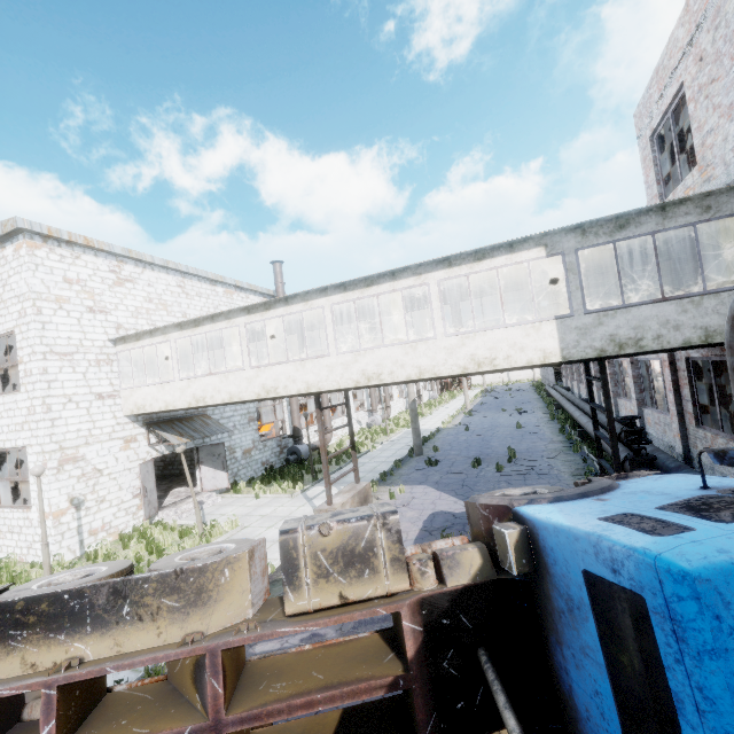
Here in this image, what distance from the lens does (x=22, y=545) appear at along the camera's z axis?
41.2ft

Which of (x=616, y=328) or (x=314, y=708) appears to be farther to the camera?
(x=616, y=328)

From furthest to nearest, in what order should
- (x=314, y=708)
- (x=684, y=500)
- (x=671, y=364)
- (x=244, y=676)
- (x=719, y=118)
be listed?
(x=671, y=364) → (x=719, y=118) → (x=244, y=676) → (x=314, y=708) → (x=684, y=500)

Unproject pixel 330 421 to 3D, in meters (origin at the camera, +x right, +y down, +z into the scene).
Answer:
(-2.66, 4.01, 27.03)

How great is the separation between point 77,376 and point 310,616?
1362 centimetres

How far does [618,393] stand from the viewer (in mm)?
20219

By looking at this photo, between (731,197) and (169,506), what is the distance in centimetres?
2012

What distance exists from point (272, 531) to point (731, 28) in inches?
664

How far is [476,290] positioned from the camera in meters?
12.6

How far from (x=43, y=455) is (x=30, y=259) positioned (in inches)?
257

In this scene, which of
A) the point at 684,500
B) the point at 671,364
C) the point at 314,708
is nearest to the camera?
the point at 684,500

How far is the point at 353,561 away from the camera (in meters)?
4.09

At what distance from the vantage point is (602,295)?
20156mm

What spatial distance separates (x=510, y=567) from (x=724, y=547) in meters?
1.93

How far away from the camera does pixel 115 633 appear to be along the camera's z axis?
373cm

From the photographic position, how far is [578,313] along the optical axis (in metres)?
8.43

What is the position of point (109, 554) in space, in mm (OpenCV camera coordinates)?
(-8112, 5908, 11562)

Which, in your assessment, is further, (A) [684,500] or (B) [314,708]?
(B) [314,708]

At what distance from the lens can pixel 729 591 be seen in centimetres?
221

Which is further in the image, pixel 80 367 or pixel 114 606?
pixel 80 367

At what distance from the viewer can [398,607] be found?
152 inches

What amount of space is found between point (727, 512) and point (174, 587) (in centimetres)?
562

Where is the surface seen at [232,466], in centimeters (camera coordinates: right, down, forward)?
(-709, 522, 1930)
